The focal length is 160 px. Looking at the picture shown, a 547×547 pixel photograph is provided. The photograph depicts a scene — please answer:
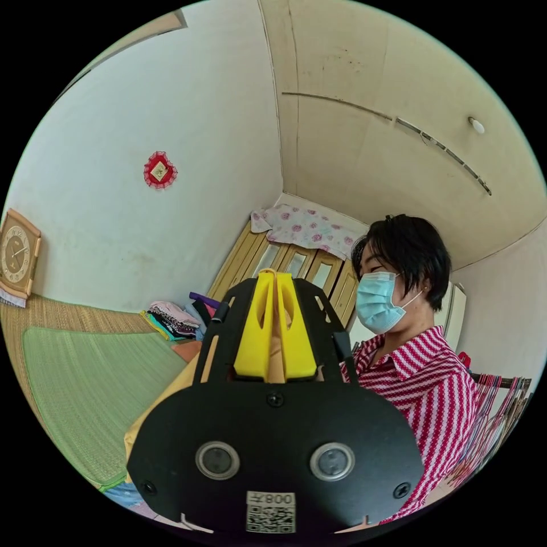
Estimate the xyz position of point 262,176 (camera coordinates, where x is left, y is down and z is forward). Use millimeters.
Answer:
(201, -1433, 1996)

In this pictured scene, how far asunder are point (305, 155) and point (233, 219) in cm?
153.9

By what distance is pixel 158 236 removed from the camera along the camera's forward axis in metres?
0.939

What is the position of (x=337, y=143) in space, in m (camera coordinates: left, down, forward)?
(-0.806, -1.822, 1.612)

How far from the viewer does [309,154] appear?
1979mm

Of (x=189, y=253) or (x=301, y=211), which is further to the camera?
(x=301, y=211)

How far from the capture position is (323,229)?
1.855m

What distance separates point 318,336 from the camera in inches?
2.93

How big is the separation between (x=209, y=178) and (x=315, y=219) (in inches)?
53.39

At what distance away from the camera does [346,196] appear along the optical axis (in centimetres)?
237.1

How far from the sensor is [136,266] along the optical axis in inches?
33.12

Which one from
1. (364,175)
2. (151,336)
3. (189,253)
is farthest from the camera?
(364,175)

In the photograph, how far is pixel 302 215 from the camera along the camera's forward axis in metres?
2.041

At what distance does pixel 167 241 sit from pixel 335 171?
241.6cm

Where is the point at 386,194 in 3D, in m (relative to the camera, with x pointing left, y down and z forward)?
(-1.654, -1.287, 1.907)

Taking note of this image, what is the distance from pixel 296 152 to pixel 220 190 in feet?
5.079

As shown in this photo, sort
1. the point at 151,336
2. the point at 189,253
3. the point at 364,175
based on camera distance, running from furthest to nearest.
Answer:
the point at 364,175 > the point at 189,253 > the point at 151,336

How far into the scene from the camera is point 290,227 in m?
1.973

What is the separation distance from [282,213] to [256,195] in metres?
0.468

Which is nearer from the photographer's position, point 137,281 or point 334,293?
point 137,281

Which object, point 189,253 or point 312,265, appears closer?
point 189,253

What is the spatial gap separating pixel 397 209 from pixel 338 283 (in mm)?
1718

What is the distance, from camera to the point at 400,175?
1.514 meters
